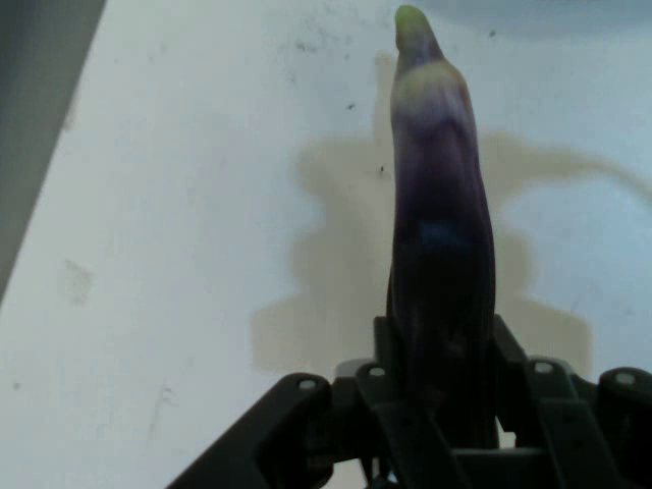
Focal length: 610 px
[request] Guess how far the eggplant at (439, 235) is from the lens. Tell me briefly.
[reply] Roughly 6.3 inches.
[request] what is distance of the point at (629, 422) to the camera
Tell me briefly.
[reply] Estimated at 5.2 inches.
[request] For this photo, is the point at (151, 395) or the point at (241, 470) closer to the camera? Answer in a sentence.
[reply] The point at (241, 470) sits closer.
[request] What depth would a depth sensor at the camera report for the point at (211, 413)? Answer in a sentence.
[reply] The point at (211, 413) sits about 12.1 inches away.
[request] From where this photo was taken, how far away is the point at (149, 342)? Tell me briefly.
[reply] Approximately 12.4 inches.
